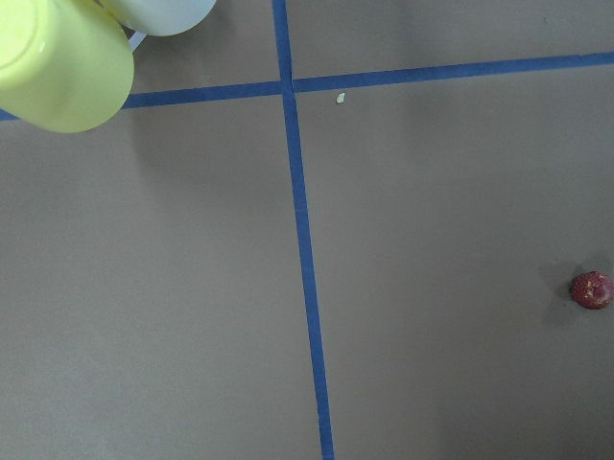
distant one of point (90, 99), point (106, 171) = point (106, 171)
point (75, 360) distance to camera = 34.6 cm
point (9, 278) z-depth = 33.5 cm
